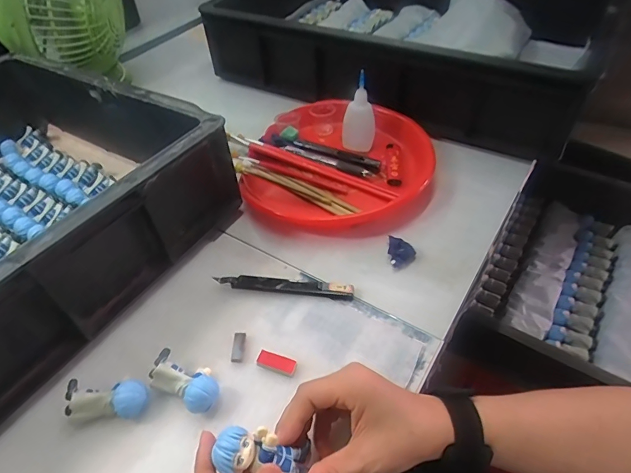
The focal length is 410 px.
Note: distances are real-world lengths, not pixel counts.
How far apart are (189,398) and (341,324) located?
14.7 centimetres

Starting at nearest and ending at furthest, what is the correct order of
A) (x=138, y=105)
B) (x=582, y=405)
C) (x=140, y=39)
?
(x=582, y=405), (x=138, y=105), (x=140, y=39)

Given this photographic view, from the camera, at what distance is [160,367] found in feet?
1.11

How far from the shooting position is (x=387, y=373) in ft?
1.17

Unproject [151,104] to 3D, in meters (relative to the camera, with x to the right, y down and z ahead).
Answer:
(-0.181, -0.146, 0.455)

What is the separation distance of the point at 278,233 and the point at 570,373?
40.8 centimetres

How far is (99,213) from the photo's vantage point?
13.25 inches

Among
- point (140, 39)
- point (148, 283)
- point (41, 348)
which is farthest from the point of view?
point (140, 39)

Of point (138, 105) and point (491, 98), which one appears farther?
point (491, 98)

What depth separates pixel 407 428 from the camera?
0.907ft

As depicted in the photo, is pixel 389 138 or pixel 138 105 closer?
pixel 138 105

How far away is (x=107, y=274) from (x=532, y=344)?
509 millimetres

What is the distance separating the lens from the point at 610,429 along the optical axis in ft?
0.96

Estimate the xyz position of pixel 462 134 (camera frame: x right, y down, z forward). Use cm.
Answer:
(20.3, -14.1, 57.0)

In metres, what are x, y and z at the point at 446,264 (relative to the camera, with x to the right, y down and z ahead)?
(0.139, 0.030, 0.439)

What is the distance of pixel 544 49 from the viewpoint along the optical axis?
0.80 metres

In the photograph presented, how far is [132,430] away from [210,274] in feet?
0.52

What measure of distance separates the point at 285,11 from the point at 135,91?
0.53 m

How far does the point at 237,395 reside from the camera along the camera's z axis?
1.140 ft

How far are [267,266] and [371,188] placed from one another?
0.17 meters

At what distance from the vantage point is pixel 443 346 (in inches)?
14.91

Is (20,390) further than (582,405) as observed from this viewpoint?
Yes

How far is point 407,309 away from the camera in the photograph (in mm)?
400
